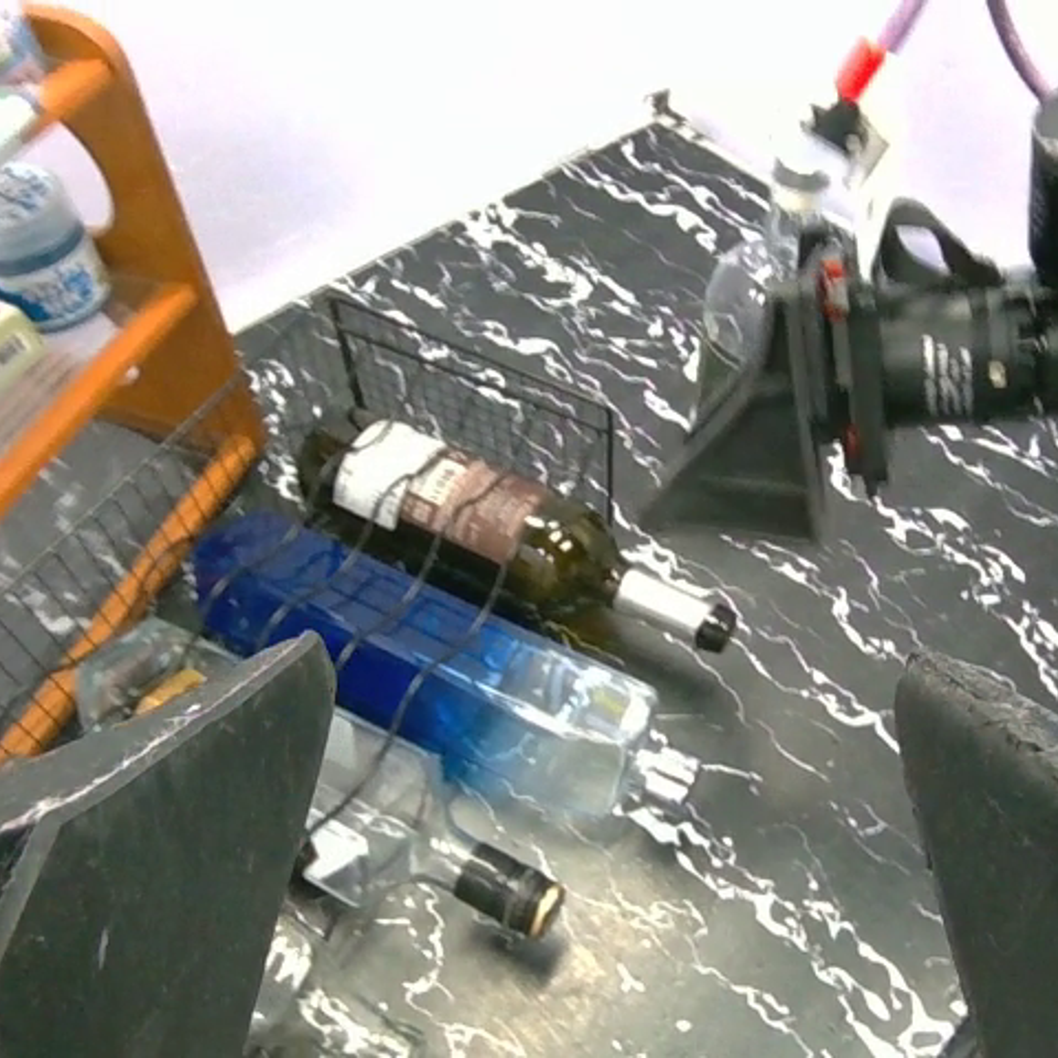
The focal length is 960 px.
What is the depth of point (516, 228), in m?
0.864
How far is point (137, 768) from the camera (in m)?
0.092
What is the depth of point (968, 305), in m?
0.350
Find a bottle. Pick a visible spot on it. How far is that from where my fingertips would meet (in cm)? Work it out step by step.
Where the fingertips would meet: at (606, 652), depth ≈ 14.9 cm
Bottle: at (583, 578), depth ≈ 56.8 cm
Ahead = object depth - fingertip depth = 56.8 - 14.9 = 41.9 cm
Right of the fingertips ≈ -2.1 cm
Down from the fingertips ≈ 0.6 cm
Total distance = sqrt(ahead^2 + right^2 + down^2) = sqrt(41.9^2 + (-2.1)^2 + 0.6^2) = 42.0 cm
